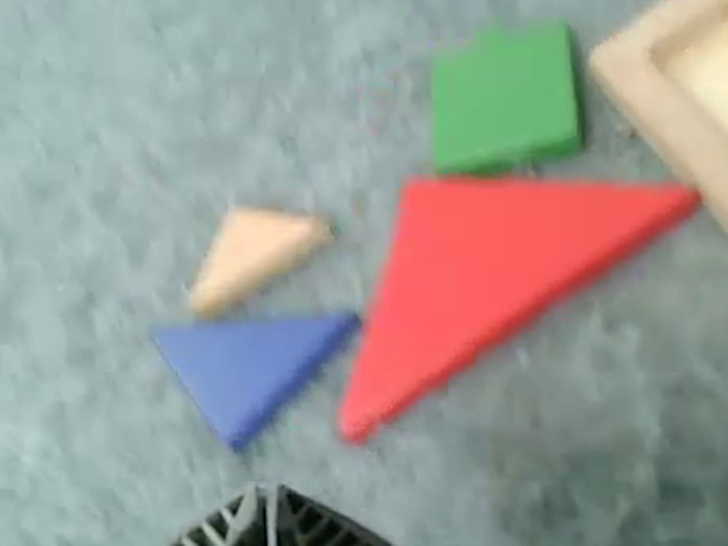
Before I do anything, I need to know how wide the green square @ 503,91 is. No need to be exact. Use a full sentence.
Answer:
Side to side, the width of the green square @ 503,91 is about 4 cm.
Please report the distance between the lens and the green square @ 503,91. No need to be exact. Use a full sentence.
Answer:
In camera coordinates, the green square @ 503,91 has a depth of 19 cm.
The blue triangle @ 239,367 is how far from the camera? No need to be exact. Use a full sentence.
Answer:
By my estimate, the blue triangle @ 239,367 is 21 cm from the camera.
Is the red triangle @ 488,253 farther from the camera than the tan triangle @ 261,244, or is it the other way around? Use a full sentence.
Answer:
Between the tan triangle @ 261,244 and the red triangle @ 488,253, the one that lies farther from the camera is the tan triangle.
